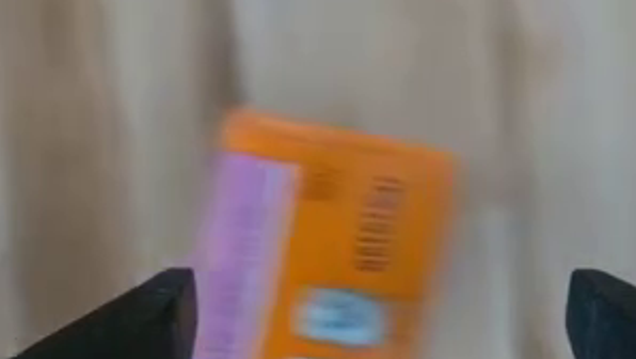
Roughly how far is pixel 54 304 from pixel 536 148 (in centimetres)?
18.2

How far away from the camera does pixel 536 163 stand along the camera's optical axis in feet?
0.817

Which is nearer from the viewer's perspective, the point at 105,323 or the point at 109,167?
the point at 105,323

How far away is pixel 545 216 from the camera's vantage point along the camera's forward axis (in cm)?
25.0

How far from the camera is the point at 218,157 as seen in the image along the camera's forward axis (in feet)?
0.808

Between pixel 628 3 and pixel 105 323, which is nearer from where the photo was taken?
pixel 105 323

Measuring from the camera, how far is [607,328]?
0.307 ft

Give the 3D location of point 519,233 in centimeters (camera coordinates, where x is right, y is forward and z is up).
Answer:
(7.3, 25.0, -2.0)

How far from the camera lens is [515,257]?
25.0 centimetres

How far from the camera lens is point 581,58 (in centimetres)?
24.8

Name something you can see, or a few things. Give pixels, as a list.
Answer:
- orange cereal box (308,334)

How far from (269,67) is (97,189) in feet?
0.245

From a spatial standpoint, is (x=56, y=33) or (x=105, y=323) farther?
(x=56, y=33)

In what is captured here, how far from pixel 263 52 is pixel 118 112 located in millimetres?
55

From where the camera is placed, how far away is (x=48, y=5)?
0.797 feet

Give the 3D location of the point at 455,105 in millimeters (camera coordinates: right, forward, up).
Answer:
(49, 248, 26)

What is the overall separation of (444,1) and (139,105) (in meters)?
0.114

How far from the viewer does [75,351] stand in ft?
0.244
